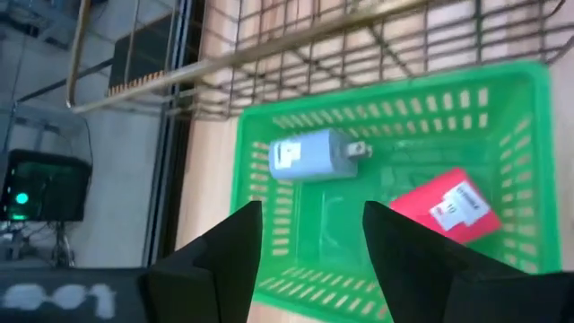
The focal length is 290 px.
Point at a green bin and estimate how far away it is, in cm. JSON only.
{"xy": [463, 119], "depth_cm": 14.7}
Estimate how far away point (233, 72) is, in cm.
27.3
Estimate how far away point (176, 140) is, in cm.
29.8
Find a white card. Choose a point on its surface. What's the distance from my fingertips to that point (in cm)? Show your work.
Where the fingertips would meet: pixel (316, 215), depth ≈ 11.0 cm
White card: pixel (475, 207), depth ≈ 13.0 cm
Forward = object depth - fingertip depth = 13.0 - 11.0 = 2.0 cm
Right of the fingertips ≈ 7.4 cm
Down from the fingertips ≈ 0.0 cm
Distance = √(forward² + right² + down²) = √(2.0² + 7.4² + 0.0²) = 7.7 cm
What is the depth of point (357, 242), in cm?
18.6
